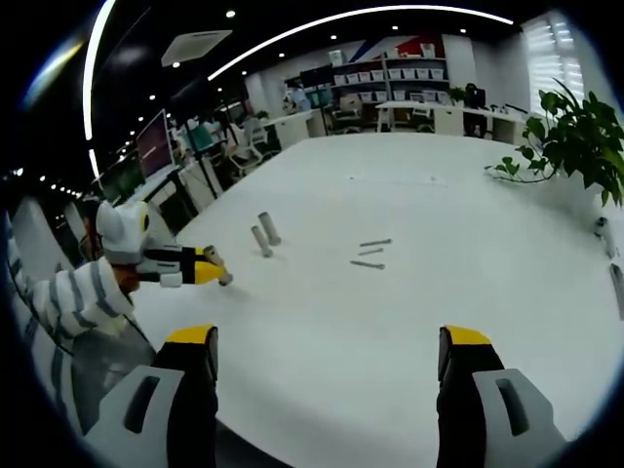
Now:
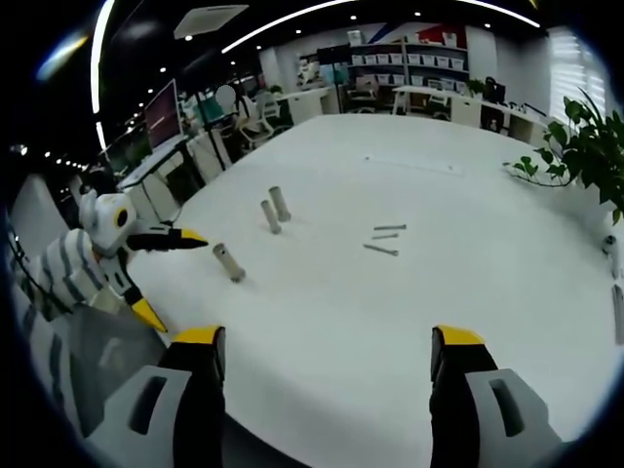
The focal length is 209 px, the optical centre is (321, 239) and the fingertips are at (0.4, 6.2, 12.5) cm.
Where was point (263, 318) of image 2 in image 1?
[258, 335]
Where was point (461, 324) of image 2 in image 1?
[465, 325]
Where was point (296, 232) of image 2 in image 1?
[287, 254]
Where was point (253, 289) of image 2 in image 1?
[248, 309]
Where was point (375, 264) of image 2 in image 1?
[363, 278]
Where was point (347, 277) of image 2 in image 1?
[336, 293]
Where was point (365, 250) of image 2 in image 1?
[352, 266]
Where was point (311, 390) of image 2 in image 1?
[306, 401]
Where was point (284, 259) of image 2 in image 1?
[276, 280]
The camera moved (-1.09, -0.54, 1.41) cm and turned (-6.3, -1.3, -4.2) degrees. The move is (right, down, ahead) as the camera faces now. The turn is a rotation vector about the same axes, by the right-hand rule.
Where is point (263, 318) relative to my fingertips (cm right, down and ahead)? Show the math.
In image 1: (258, 335)
Lens distortion: too large to triangulate
Depth by eye ≈ 24.4 cm
Right of the camera ≈ -7.3 cm
Down from the camera ≈ 10.1 cm
Offset = (right, down, depth) - fingertips = (-7.3, 10.1, 24.4) - (0.4, 6.2, 12.5) = (-7.7, 3.9, 11.9) cm
Between the fingers? no
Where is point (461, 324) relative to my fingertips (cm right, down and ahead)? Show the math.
In image 1: (465, 325)
Lens distortion: too large to triangulate
Depth by eye ≈ 18.7 cm
Right of the camera ≈ 16.3 cm
Down from the camera ≈ 9.9 cm
Offset = (right, down, depth) - fingertips = (16.3, 9.9, 18.7) - (0.4, 6.2, 12.5) = (15.9, 3.7, 6.2) cm
Between the fingers? no
